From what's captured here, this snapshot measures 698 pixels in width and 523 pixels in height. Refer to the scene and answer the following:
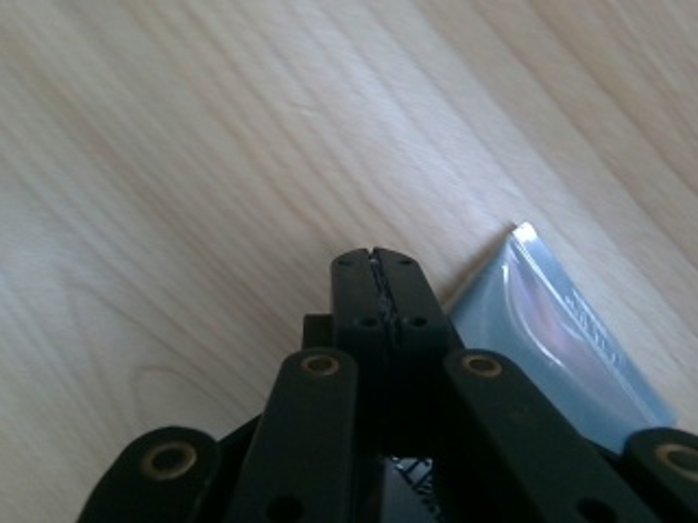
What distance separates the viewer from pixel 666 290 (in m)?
0.119

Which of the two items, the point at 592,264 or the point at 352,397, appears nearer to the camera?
the point at 352,397

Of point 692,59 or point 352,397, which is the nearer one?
point 352,397

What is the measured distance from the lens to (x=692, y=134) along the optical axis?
0.117 metres

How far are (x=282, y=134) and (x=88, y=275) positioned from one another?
6.1 cm

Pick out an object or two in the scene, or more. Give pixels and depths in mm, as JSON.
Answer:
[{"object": "packet", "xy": [550, 332], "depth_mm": 98}]

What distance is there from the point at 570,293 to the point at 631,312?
2.4 centimetres

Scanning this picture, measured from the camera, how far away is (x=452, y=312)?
3.81 inches

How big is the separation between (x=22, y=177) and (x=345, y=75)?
8.6 centimetres

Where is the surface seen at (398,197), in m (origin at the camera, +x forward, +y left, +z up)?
(0.118, -0.012, 0.016)

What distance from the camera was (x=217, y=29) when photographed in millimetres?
116

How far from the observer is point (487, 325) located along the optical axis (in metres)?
0.097

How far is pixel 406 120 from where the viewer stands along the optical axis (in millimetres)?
117

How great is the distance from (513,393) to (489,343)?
0.033 m

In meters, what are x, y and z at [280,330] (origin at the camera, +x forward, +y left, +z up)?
(0.119, 0.017, -0.017)

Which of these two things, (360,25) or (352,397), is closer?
(352,397)

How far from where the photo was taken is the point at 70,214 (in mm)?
117

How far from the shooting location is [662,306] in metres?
0.119
